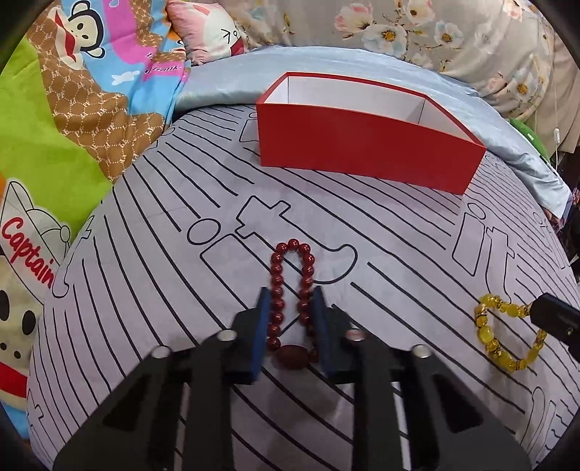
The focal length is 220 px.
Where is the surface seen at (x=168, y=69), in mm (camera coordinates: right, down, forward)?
(-285, -389, 356)

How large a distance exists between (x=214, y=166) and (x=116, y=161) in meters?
0.217

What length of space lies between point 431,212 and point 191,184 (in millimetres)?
224

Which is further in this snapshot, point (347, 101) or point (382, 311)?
point (347, 101)

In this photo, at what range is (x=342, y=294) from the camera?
129 mm

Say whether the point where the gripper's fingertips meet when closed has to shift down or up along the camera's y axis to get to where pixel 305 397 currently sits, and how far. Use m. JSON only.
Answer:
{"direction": "down", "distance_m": 0.049}

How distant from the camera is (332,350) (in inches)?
2.83

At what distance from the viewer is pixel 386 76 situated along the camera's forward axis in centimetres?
47.3

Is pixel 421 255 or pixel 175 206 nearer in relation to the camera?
pixel 421 255

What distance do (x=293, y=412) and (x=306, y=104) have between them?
14.80 inches

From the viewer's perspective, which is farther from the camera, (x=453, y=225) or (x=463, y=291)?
(x=453, y=225)

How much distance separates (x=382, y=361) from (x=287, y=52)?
3.295 feet

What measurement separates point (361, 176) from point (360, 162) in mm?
15

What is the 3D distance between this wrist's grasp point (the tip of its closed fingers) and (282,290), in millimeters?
5

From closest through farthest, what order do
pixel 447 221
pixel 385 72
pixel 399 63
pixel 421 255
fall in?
pixel 421 255
pixel 447 221
pixel 385 72
pixel 399 63

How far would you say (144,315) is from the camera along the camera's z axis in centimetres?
11.4

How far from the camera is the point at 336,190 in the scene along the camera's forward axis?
188 mm

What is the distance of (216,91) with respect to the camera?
30.7 centimetres

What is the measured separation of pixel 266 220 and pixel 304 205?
3.3 centimetres

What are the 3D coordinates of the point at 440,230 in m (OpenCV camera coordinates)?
(0.130, -0.004, 0.161)

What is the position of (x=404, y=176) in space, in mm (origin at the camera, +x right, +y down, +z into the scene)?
(113, -58, 195)

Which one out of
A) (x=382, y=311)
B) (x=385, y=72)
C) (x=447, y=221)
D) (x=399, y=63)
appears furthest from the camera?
(x=399, y=63)

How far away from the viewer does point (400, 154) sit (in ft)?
0.578

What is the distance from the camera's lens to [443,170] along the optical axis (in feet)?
0.584

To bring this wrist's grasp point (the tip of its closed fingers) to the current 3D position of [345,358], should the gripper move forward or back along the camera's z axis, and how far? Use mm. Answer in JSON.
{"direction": "back", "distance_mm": 62}

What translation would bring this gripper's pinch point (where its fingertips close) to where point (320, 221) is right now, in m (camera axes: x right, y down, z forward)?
(0.023, -0.045, 0.035)

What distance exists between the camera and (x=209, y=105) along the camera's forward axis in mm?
342
